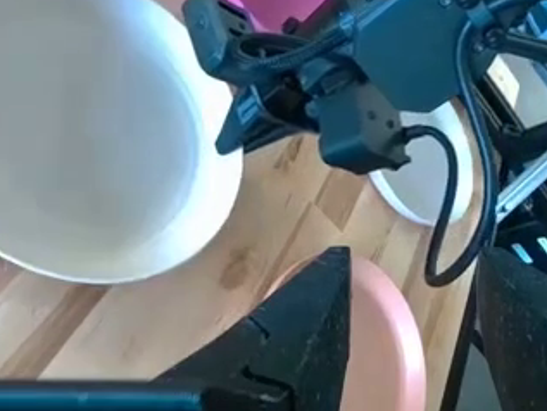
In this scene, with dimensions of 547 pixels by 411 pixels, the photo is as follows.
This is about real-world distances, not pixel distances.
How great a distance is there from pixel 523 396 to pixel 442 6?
0.652 ft

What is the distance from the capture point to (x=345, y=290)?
9.0cm

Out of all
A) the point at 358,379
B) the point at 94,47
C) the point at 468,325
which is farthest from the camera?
the point at 468,325

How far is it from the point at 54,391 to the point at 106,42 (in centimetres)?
40.2

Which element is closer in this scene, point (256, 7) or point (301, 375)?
point (301, 375)

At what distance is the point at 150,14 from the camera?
412mm

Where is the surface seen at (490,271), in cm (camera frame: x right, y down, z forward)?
(3.8, 1.2, 9.3)

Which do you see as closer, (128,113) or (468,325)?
(128,113)

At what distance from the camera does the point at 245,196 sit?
1.466 ft

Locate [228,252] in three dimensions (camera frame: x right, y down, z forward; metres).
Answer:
(-0.031, 0.034, 0.423)

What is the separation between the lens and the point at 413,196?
582mm

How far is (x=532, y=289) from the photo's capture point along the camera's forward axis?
8.1 cm

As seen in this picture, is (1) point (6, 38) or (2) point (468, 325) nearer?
(1) point (6, 38)

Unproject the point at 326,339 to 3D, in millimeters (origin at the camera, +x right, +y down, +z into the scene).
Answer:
(7, 17, 73)

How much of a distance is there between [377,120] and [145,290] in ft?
0.601

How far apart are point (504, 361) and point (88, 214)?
0.318 metres

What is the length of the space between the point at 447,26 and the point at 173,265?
23.5 cm

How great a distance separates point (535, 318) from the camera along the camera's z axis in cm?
7.4

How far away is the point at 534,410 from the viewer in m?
0.077

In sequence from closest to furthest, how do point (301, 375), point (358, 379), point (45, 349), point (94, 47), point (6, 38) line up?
point (301, 375) < point (45, 349) < point (6, 38) < point (94, 47) < point (358, 379)

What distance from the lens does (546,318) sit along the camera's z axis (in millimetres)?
71

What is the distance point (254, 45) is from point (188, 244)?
0.485ft

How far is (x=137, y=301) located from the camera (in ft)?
1.220
